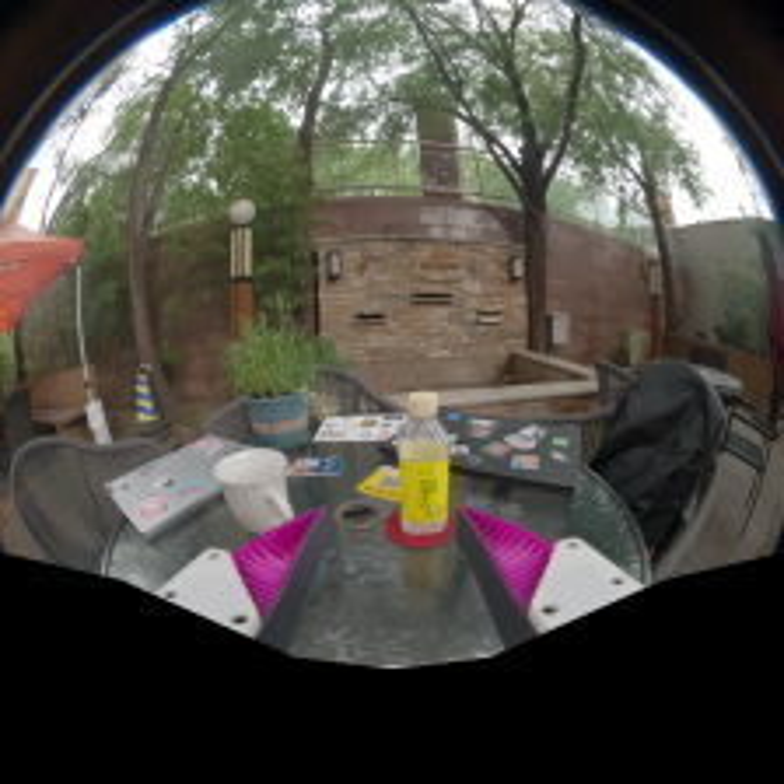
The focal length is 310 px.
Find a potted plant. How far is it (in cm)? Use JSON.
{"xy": [281, 411], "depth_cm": 53.0}
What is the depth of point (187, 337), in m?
2.700
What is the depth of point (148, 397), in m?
2.211
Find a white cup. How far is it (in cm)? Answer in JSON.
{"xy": [264, 495], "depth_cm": 27.5}
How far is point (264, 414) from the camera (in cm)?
52.5
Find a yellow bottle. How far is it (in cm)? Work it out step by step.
Pixel: (421, 449)
Endpoints: (400, 463), (446, 463)
Size in the image = 446 − 400 = 46 px
True size ≈ 4.2 cm
Distance from the camera = focal length × true size ÷ size in the image = 310 × 4.2 ÷ 46 = 28.3 cm
